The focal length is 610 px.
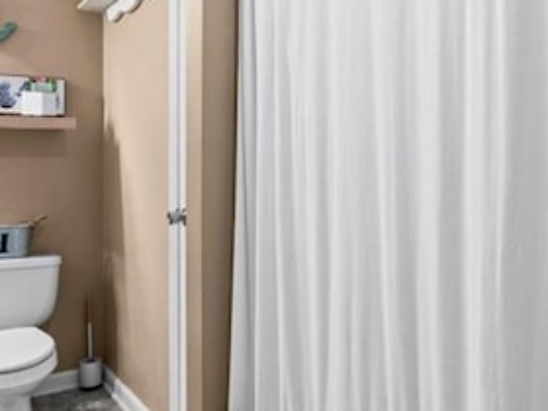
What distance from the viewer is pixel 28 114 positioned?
3.21 metres

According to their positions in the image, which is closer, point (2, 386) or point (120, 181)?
point (2, 386)

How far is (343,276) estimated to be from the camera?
1.45 m

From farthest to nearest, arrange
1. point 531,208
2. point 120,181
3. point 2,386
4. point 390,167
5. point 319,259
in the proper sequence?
point 120,181
point 2,386
point 319,259
point 390,167
point 531,208

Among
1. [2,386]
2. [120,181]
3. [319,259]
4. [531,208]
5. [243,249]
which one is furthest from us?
[120,181]

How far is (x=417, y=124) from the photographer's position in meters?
1.20

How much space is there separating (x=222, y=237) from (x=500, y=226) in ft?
3.45

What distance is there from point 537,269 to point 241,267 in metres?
1.03

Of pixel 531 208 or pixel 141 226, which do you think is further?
pixel 141 226

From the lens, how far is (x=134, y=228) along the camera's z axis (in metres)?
3.14

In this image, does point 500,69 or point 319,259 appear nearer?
point 500,69

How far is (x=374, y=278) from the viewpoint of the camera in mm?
1366

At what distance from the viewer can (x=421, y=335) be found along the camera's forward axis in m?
1.24

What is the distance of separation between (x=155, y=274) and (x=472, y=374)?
2.05 m

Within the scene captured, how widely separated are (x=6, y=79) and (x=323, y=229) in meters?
2.38

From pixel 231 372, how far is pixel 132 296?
146 cm

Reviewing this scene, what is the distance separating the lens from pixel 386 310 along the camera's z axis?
51.3 inches

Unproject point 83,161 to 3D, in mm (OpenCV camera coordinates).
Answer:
(-1023, -254, 3511)

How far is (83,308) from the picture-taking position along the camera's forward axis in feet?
11.7

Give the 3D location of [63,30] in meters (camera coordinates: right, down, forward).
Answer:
(-1.11, -0.95, 3.39)

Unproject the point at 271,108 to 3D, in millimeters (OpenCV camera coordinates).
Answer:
(-2, -273, 1695)

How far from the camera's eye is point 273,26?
1.66 metres

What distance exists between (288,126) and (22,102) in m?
2.05
